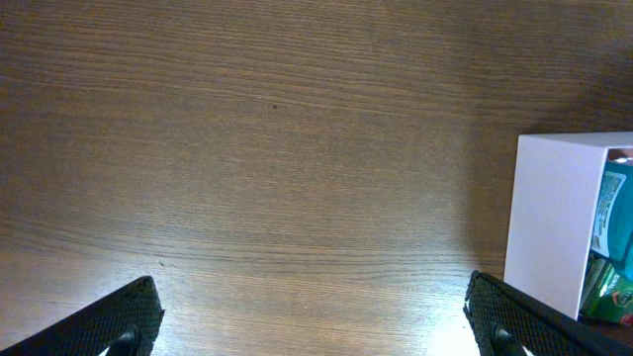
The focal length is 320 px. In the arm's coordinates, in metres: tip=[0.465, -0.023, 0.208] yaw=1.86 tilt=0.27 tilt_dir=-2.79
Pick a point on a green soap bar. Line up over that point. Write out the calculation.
Green soap bar: at (607, 288)
Where the gripper would land: (321, 171)
Gap right in the image ≈ 0.268 m
Gap up in the image ≈ -0.099 m
Image right, in the arm's axes = (cos(yaw), sin(yaw)) = (cos(1.86), sin(1.86)) = (-0.285, 0.958)
Image up, in the arm's axes = (-sin(yaw), cos(yaw)) = (-0.958, -0.285)
Move = gap right * image right + gap up * image up = 0.268 * (-0.285, 0.958) + (-0.099) * (-0.958, -0.285) = (0.018, 0.285) m
Target = tip + move = (0.465, -0.023) + (0.018, 0.285) = (0.483, 0.262) m
Distance to move = sqrt(0.018^2 + 0.285^2) = 0.286 m
Lined up to begin with (within 0.02 m)? 0.286 >= 0.02, so no
